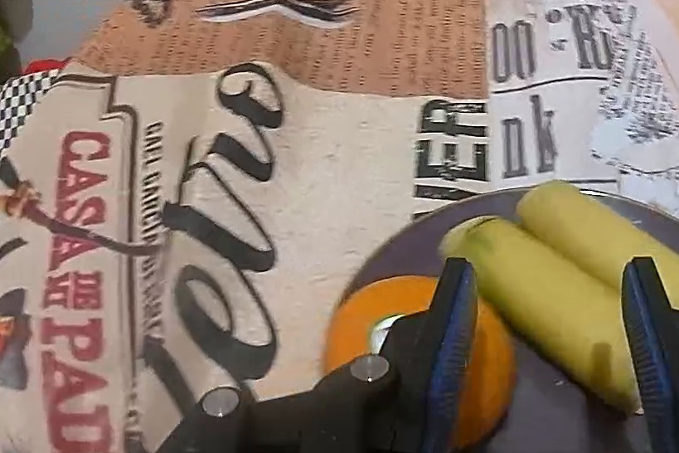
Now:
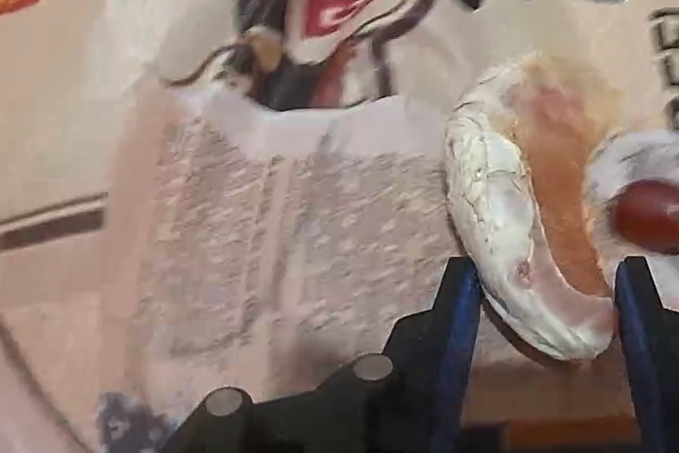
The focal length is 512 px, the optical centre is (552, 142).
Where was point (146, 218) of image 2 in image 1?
out of view
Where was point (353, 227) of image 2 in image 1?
out of view
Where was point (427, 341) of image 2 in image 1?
on the gripper
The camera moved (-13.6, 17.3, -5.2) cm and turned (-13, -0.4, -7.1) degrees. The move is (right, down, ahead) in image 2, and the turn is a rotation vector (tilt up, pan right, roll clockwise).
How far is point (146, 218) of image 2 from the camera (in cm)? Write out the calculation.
Match in image 1: out of view, so can't triangulate
Depth ≈ 12.4 cm
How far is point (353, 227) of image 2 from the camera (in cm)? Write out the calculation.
Match in image 1: out of view, so can't triangulate
Depth ≈ 13.4 cm
